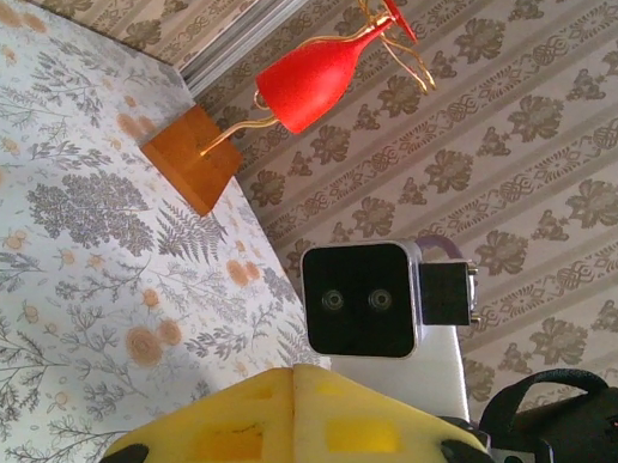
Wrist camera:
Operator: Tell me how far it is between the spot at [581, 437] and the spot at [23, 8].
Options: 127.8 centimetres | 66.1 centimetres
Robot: 66.1 centimetres
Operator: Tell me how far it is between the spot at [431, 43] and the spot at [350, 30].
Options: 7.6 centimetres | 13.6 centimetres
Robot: 13.6 centimetres
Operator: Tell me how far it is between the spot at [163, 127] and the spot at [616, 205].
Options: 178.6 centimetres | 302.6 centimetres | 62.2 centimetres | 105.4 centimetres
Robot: 62.2 centimetres
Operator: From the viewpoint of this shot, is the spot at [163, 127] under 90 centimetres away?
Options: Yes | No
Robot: Yes
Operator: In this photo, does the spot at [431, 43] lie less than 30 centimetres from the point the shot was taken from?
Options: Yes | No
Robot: No
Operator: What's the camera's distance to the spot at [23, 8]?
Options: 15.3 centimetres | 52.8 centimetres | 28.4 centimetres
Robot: 52.8 centimetres
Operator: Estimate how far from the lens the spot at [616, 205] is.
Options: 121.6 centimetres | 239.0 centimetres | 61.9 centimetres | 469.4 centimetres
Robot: 61.9 centimetres
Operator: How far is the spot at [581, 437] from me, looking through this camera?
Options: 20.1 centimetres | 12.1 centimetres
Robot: 20.1 centimetres
